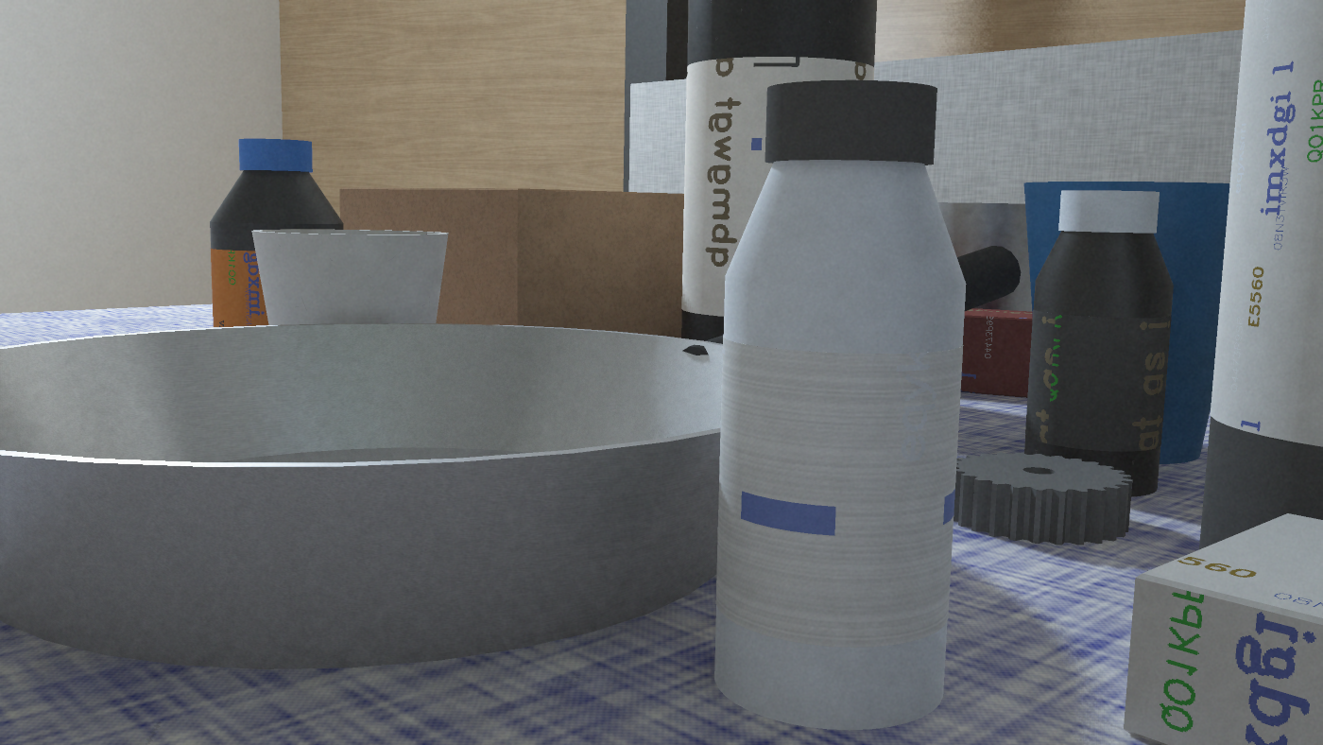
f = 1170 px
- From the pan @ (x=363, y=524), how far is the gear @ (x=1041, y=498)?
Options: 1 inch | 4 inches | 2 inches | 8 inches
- 8 inches
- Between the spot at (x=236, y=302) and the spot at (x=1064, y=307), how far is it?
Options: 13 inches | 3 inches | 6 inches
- 13 inches
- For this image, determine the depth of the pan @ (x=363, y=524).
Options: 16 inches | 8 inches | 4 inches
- 8 inches
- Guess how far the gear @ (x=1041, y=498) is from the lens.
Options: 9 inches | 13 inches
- 13 inches
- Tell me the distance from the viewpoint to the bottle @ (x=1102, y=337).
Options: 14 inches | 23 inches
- 14 inches
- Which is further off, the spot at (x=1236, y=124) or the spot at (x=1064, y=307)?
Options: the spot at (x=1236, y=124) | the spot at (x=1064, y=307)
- the spot at (x=1064, y=307)
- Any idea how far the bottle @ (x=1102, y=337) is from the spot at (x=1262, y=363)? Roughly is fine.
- 4 inches
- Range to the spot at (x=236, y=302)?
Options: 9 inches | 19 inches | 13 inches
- 19 inches
